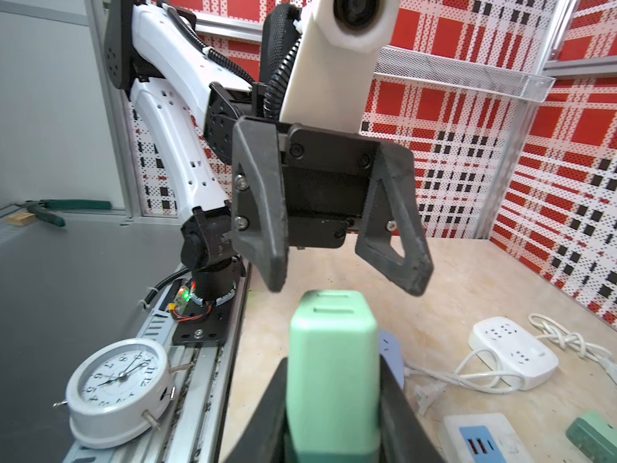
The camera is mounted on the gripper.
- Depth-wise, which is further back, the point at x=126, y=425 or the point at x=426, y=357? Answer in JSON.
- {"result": "point at x=426, y=357"}
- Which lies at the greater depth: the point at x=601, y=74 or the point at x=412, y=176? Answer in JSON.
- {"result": "point at x=601, y=74"}
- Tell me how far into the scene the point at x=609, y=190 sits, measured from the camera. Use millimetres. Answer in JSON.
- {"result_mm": 512}
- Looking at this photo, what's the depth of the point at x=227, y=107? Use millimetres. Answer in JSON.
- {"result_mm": 259}
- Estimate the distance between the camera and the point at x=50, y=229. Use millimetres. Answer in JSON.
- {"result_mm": 608}
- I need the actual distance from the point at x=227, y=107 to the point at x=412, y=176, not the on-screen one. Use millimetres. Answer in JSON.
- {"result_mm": 204}
